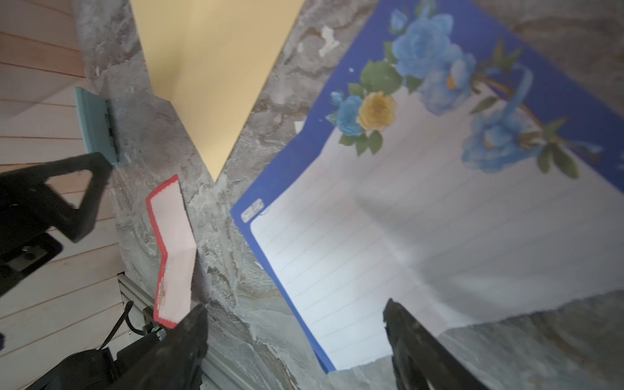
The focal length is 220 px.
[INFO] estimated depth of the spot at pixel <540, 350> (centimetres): 8.7
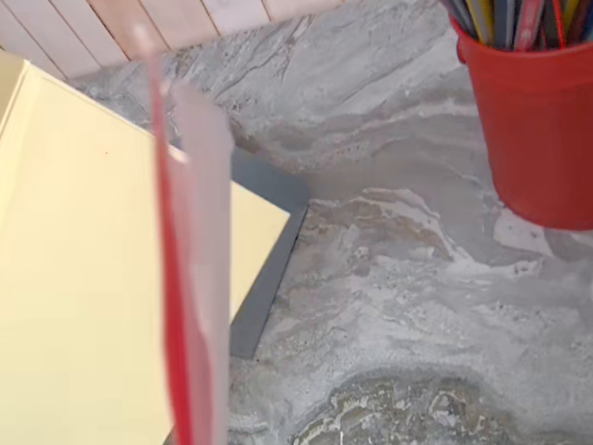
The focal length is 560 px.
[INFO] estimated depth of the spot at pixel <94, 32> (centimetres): 66.4
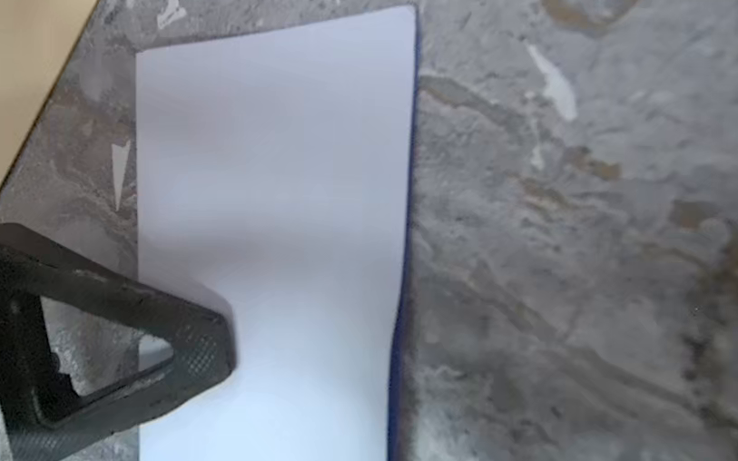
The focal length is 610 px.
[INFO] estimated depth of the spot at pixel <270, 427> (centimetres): 14.8
